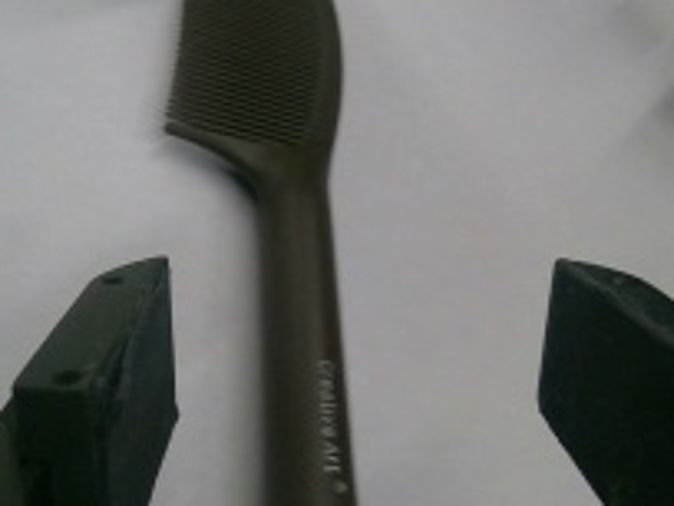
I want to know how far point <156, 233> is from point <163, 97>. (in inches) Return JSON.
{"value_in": 1.7}
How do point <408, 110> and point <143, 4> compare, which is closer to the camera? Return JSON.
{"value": "point <143, 4>"}
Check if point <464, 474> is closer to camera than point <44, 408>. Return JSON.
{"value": false}
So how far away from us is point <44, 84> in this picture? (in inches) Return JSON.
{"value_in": 6.8}
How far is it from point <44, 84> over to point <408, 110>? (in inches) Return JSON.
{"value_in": 4.8}
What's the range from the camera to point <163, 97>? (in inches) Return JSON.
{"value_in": 7.5}
